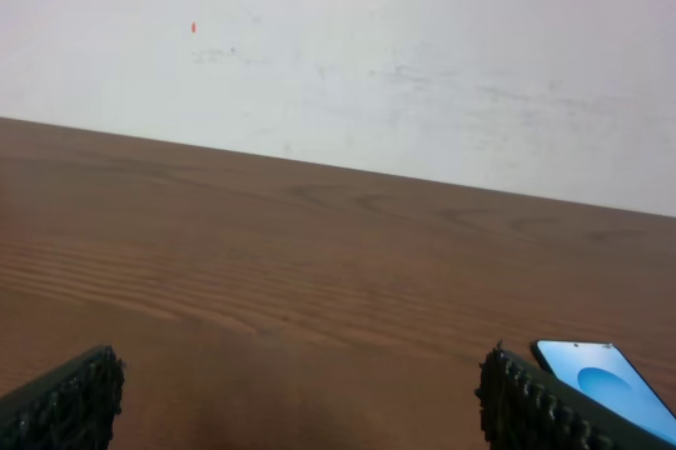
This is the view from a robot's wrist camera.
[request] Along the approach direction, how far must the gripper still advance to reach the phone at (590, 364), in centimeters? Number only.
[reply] 17.0
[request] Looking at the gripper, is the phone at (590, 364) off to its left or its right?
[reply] right
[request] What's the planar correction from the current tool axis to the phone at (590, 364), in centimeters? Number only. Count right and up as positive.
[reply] (22.8, -16.9)
